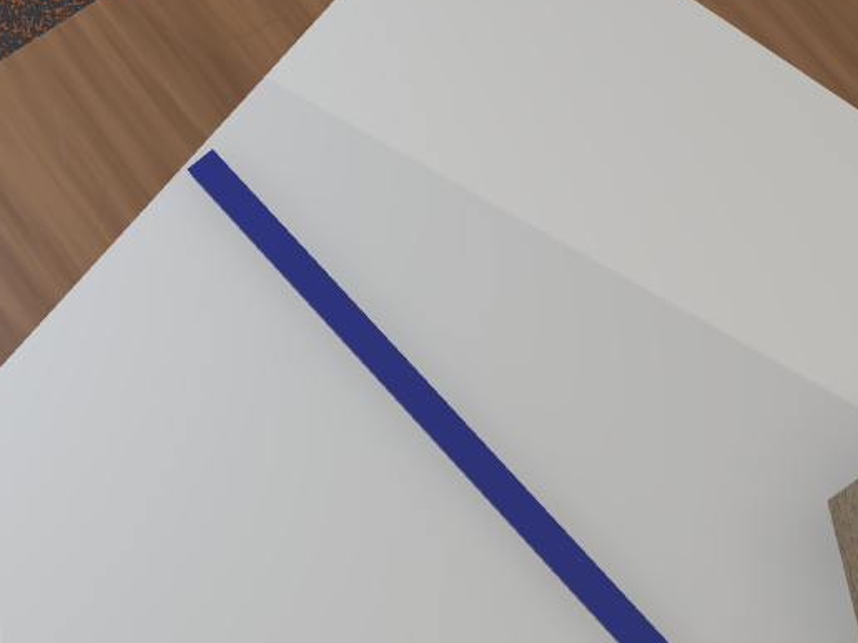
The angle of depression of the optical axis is 72°.
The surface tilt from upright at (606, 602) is 90°.
